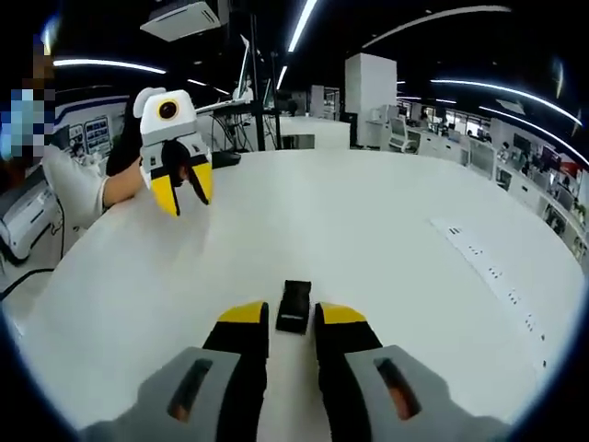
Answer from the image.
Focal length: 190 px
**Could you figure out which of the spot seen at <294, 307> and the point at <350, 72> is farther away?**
the point at <350, 72>

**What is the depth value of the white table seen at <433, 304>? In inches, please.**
about 4.6 inches

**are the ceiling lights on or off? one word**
On

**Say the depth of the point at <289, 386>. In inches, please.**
about 3.1 inches

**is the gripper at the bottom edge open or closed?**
Partly open

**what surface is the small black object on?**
A white tabletop

